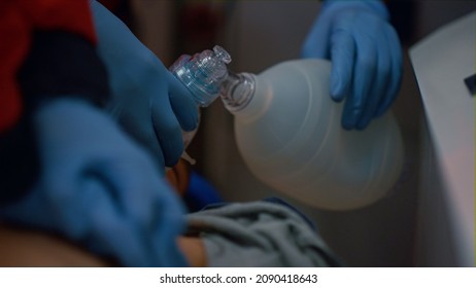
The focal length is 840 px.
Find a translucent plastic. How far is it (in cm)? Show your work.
Pixel: (311, 138)
Edge pixels: (227, 82), (387, 189)
Apparent size = √((387 - 227)² + (189 - 82)²) = 192 px
Real size ≈ 20.0 cm
Depth = focal length × real size / apparent size = 840 × 20.0 / 192 = 87.5 cm
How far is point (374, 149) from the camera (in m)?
0.892
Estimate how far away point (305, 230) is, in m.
0.746
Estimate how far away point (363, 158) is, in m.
0.887
